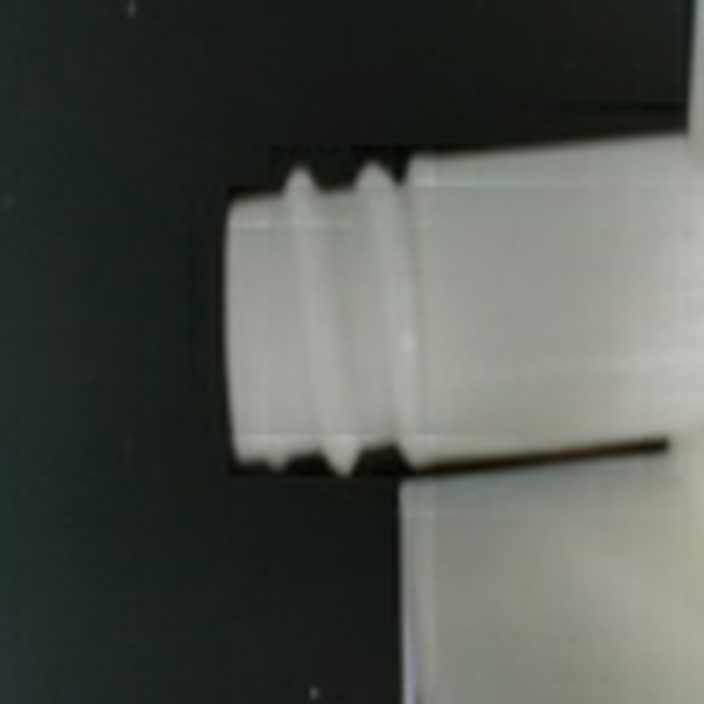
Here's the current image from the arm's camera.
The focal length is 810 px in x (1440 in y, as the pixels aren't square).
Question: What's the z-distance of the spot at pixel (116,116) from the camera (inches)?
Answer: 5.8 inches

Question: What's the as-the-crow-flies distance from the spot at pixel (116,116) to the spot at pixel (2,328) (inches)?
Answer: 1.2 inches

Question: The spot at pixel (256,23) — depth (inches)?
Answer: 5.7 inches

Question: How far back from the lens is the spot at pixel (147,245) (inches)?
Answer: 5.9 inches

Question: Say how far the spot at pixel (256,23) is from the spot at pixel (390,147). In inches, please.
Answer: 1.0 inches

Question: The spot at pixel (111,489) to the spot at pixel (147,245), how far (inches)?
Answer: 1.0 inches

